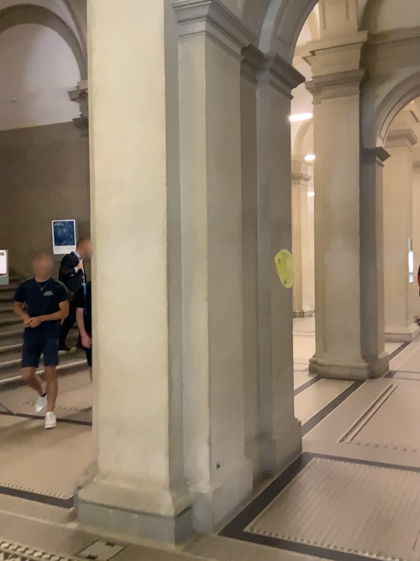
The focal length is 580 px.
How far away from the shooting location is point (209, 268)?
3740 millimetres

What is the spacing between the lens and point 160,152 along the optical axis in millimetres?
3483

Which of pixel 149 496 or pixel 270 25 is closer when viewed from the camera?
pixel 149 496

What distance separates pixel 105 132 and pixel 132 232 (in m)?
0.67

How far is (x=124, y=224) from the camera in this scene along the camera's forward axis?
11.9 feet

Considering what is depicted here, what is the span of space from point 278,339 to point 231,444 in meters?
1.09

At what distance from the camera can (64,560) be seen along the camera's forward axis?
128 inches

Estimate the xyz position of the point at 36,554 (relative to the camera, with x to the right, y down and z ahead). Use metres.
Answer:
(-0.96, 1.52, 3.32)

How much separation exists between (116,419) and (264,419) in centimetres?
140

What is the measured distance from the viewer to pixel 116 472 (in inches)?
145

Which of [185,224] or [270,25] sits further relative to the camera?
[270,25]

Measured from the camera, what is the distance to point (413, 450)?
4883 mm

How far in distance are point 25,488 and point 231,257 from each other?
2.25 meters

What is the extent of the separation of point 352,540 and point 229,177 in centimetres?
234

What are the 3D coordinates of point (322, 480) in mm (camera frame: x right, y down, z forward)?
(837, 1478, 4368)

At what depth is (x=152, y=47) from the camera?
3482 millimetres

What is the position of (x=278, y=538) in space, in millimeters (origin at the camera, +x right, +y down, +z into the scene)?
(403, 1506, 3468)

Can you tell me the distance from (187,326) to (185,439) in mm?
697

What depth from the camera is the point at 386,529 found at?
3529 mm

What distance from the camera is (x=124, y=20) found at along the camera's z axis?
3.57 metres
